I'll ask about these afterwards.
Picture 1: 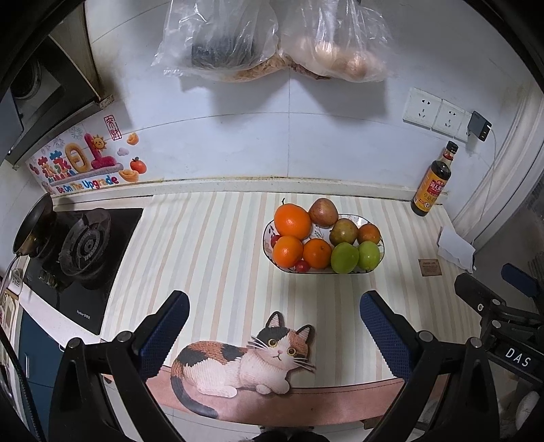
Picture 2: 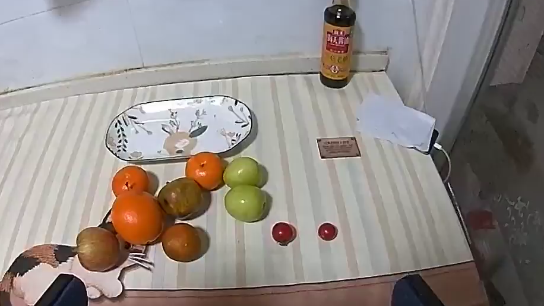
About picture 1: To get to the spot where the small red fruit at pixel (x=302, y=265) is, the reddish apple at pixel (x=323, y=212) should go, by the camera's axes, 2.0in to the left, 4.3in down and 1.3in back.
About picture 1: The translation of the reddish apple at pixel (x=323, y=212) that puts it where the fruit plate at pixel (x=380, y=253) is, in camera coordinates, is 4.7in to the right, 3.5in down and 1.6in back.
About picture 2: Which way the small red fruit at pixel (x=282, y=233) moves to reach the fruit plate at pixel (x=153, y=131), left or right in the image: left.
